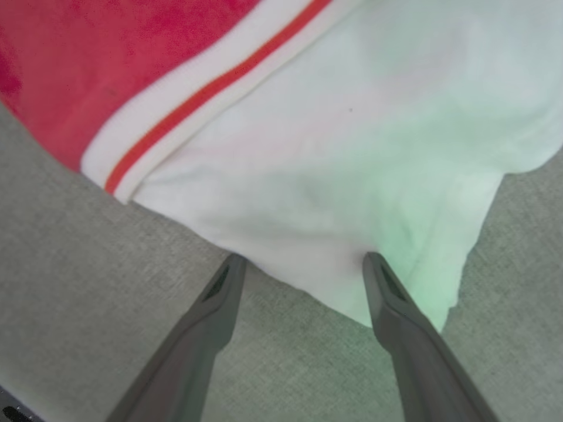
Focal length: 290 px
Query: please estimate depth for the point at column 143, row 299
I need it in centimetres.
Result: 11.7
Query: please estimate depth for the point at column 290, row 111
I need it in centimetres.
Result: 9.9
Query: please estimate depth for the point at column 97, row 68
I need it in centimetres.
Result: 9.8
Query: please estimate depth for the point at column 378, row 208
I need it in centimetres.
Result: 10.4
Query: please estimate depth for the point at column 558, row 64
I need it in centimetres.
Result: 9.3
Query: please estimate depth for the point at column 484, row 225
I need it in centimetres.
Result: 11.2
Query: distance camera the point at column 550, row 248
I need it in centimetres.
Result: 11.6
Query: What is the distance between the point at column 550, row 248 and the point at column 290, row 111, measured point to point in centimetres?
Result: 12.4
